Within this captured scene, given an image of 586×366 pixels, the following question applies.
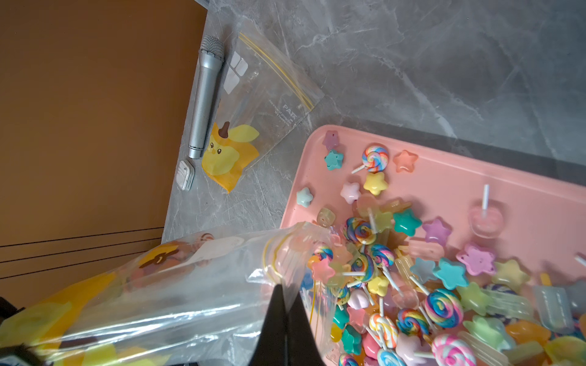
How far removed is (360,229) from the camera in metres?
0.214

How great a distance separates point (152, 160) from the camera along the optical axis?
0.548 metres

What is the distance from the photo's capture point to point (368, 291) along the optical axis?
21.3 cm

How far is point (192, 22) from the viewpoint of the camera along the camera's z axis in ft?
1.682

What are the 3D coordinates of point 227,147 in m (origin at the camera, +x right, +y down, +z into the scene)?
(-0.088, -0.043, 0.308)

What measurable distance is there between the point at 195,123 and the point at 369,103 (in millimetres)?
352

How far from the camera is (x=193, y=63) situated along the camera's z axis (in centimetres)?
54.0

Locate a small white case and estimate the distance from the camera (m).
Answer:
(185, 174), 0.487 m

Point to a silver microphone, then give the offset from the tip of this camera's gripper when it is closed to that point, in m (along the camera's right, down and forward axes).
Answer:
[206,95], offset (-0.166, -0.211, 0.329)

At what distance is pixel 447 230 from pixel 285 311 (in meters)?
0.179

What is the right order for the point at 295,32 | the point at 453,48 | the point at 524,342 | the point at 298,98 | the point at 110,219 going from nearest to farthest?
the point at 524,342
the point at 453,48
the point at 298,98
the point at 295,32
the point at 110,219

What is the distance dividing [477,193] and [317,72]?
0.221m

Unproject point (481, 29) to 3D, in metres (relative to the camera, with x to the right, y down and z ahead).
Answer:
(0.171, -0.121, 0.179)

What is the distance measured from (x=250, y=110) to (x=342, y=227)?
196 millimetres

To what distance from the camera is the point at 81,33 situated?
39.1 centimetres

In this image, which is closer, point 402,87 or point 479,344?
point 479,344

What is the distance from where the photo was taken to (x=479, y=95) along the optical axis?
0.585 ft

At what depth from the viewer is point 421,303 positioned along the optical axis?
0.186 metres

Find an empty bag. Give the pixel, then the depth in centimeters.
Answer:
(269, 104), 29.2 centimeters

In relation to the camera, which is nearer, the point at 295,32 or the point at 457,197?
the point at 457,197
